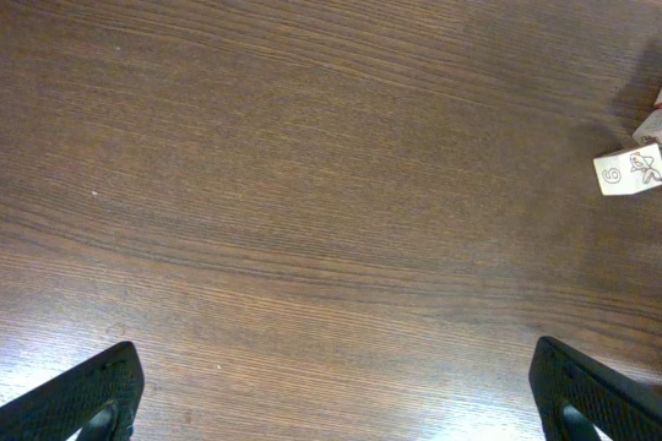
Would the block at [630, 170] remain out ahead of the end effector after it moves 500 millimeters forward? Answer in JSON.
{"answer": false}
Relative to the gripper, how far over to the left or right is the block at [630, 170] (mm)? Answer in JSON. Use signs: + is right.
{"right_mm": 213}
